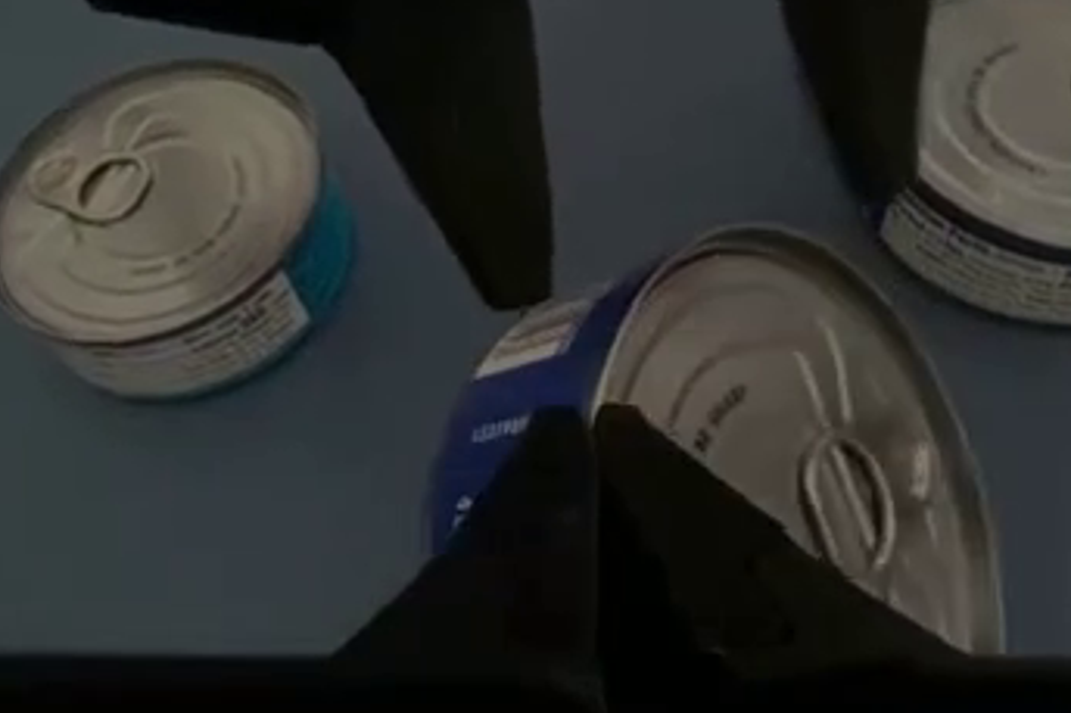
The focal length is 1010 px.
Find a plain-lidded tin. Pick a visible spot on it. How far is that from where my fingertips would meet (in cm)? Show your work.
Where the fingertips would meet: pixel (575, 446), depth ≈ 10.9 cm
Plain-lidded tin: pixel (169, 222), depth ≈ 23.7 cm
Forward = object depth − fingertip depth = 23.7 − 10.9 = 12.8 cm
Right of the fingertips ≈ -8.3 cm
Down from the fingertips ≈ -3.1 cm
Distance = √(forward² + right² + down²) = √(12.8² + (-8.3)² + (-3.1)²) = 15.6 cm
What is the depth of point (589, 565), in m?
0.071
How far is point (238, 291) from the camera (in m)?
0.223
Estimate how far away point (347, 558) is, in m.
0.215
